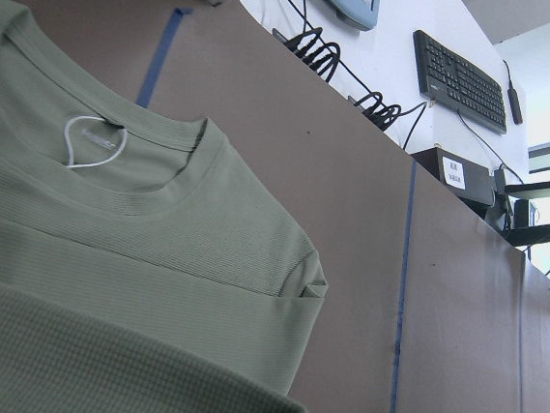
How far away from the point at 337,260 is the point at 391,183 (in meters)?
0.166

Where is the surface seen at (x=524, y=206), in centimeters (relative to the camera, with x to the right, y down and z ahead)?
(62.8, 0.0, 114.9)

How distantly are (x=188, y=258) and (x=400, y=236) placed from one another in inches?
13.19

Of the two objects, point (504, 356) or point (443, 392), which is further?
point (504, 356)

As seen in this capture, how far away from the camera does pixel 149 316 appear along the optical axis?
0.327 m

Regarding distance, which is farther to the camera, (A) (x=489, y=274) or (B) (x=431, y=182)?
(A) (x=489, y=274)

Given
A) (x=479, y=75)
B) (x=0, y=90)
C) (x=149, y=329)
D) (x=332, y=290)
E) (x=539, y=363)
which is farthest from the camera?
(x=479, y=75)

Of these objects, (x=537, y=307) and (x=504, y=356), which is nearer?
(x=504, y=356)

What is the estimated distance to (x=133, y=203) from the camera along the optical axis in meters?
0.336

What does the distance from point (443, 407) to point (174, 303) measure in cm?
44.3

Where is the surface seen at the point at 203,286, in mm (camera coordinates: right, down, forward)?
(-59, 66, 367)

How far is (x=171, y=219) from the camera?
357mm

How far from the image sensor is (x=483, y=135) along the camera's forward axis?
1.137 metres

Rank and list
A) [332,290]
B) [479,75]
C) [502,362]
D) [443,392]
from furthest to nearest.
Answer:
[479,75], [502,362], [443,392], [332,290]

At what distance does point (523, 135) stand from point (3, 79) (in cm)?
142.8

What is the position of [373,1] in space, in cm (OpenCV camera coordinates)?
(17.3, -36.1, 80.3)

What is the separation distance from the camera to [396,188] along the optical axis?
2.016 ft

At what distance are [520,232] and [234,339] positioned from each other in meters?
0.850

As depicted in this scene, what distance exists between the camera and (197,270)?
14.43 inches

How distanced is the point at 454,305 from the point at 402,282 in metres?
0.146

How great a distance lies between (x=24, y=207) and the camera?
0.282 metres

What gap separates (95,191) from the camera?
0.316 m

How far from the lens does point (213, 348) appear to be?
361mm
